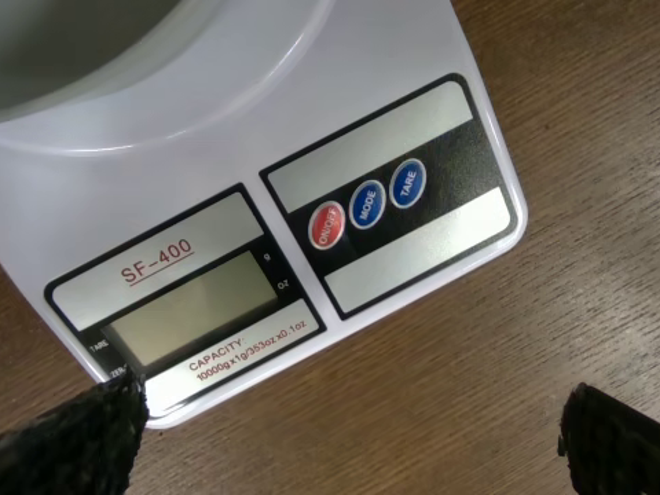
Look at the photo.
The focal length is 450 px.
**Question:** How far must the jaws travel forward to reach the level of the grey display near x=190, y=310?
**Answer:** The grey display near x=190, y=310: 4.7 centimeters.

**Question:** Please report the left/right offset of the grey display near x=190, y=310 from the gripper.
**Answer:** 5.4 centimeters left, roughly.

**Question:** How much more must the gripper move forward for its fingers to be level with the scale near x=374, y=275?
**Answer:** Something like 5.9 centimeters.

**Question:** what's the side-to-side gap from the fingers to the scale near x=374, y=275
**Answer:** 0.5 centimeters right, approximately.

